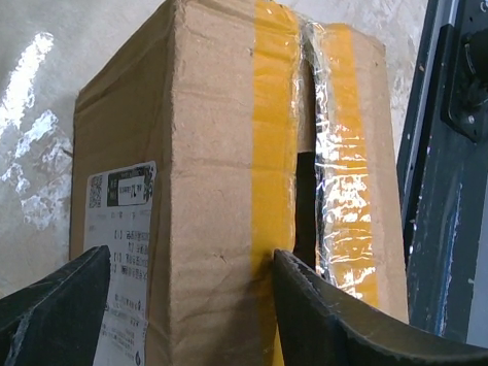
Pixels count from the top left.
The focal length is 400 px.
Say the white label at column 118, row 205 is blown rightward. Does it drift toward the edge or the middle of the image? the middle
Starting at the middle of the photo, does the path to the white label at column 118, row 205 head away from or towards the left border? towards
